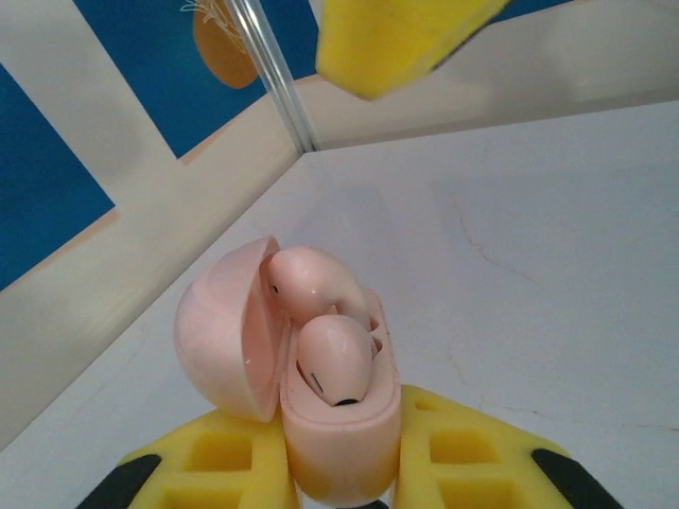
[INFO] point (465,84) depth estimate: 65.3 centimetres
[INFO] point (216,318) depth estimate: 6.8 centimetres
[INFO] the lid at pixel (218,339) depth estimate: 6.6 centimetres
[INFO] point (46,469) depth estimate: 40.8 centimetres
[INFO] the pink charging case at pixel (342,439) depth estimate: 6.3 centimetres
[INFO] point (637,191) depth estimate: 39.5 centimetres
